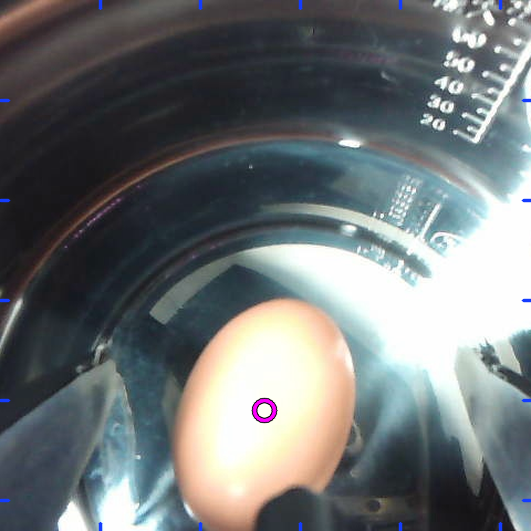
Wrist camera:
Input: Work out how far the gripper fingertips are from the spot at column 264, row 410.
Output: 2.9 centimeters.
